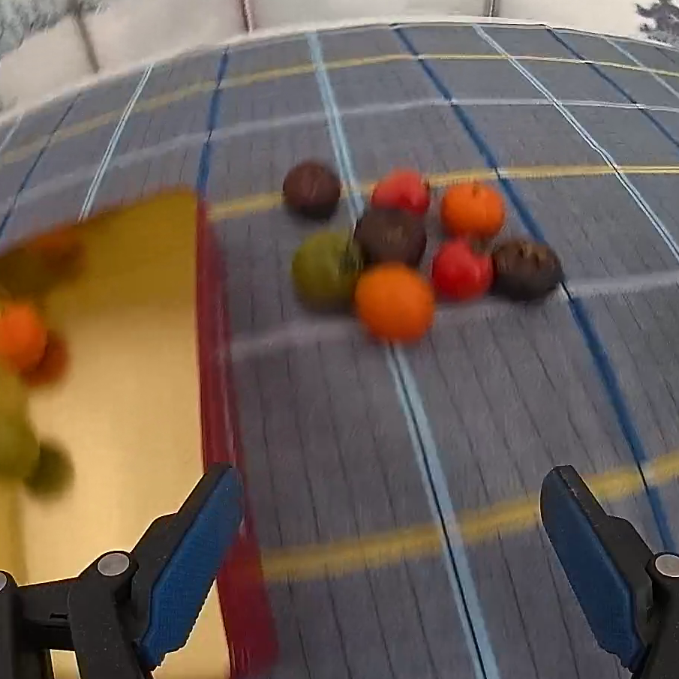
**Seen from the reverse side of a transparent slide of this photo, which side of the green fruit located at column 327, row 265 is the small orange fruit located at column 19, row 329 on: left or right?**
right

**In a mirrored, selfie-style preview of this shot, which way from the green fruit located at column 327, row 265 is the small orange fruit located at column 19, row 329: right or left?**
right

